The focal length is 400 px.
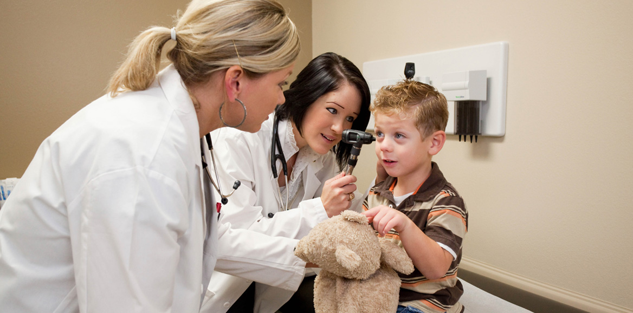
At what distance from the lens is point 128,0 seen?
6.43ft

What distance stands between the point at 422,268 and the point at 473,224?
30.9 inches

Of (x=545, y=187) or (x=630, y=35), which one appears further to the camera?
(x=545, y=187)

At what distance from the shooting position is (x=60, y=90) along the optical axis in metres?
1.83

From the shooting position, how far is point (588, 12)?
1.25 meters

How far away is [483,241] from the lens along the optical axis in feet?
5.37

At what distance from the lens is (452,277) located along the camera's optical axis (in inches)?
42.8

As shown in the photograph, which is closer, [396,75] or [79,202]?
[79,202]

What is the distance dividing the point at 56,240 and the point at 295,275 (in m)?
0.68

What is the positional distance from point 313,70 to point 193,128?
2.53 ft

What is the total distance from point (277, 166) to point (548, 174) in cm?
98

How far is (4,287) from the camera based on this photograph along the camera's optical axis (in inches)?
29.8

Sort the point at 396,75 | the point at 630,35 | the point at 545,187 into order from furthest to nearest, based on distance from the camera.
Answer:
1. the point at 396,75
2. the point at 545,187
3. the point at 630,35

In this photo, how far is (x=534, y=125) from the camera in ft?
4.62

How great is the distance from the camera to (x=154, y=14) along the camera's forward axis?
6.73 feet

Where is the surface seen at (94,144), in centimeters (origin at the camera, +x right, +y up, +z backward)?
(-40, 2, -71)

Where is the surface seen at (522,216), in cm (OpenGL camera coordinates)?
(77, -22, -148)

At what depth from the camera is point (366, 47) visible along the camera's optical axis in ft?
7.09

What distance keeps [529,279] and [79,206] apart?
150cm

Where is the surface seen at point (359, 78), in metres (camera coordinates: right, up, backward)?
(0.16, 0.30, -1.51)

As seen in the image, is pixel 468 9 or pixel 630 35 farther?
pixel 468 9

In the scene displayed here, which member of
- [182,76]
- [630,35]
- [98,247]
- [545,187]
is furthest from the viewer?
[545,187]

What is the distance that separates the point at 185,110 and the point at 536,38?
121 centimetres
